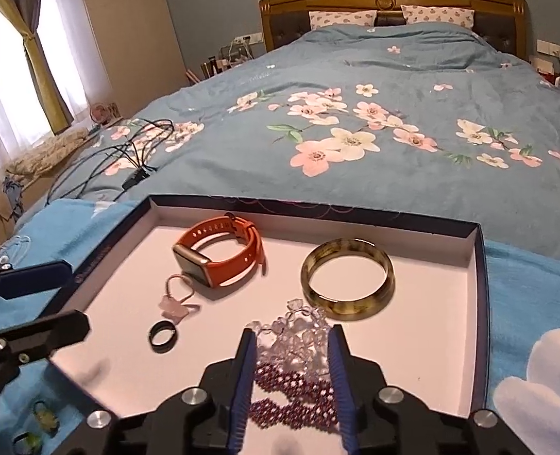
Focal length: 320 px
Input: Which is closer to where the photo was taken from, the surface at (467,349) or the surface at (176,137)?
Output: The surface at (467,349).
Input: Estimate the camera's range to the surface at (281,14).
Output: About 1903 mm.
Input: Please report the distance between the lens and the surface at (76,92).
Output: About 2116 mm.
Input: The surface at (50,388) closer than the surface at (468,123)? True or false?
Output: True.
Input: Tell me the distance between the camera and the surface at (328,298).
Output: About 188 mm.
Input: What's the spatial distance between the surface at (50,388) and the surface at (467,349)?
Output: About 296 mm.
